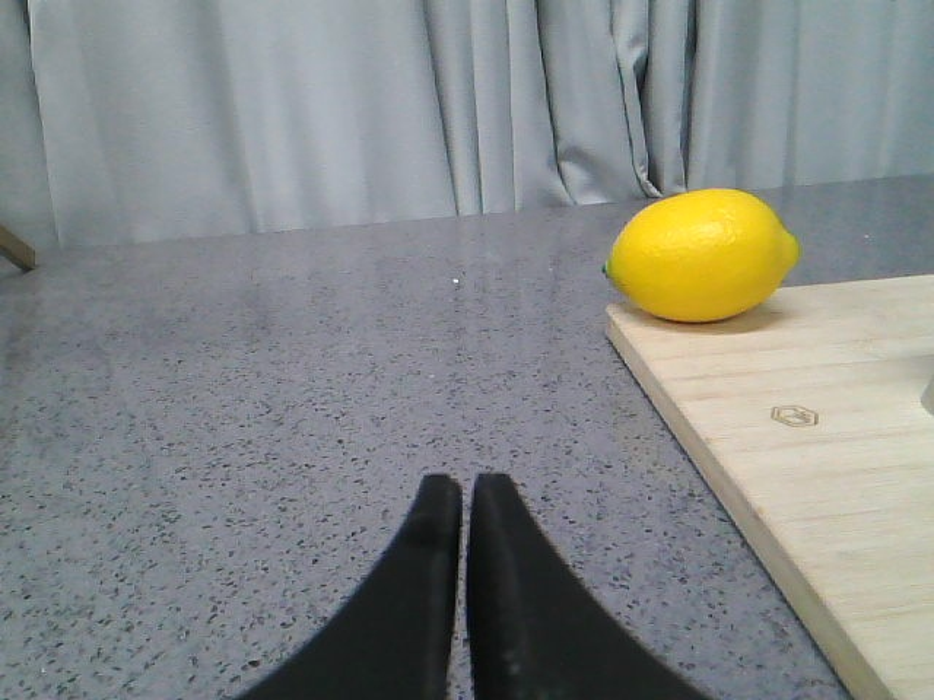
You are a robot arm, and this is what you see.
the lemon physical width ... 0.075 m
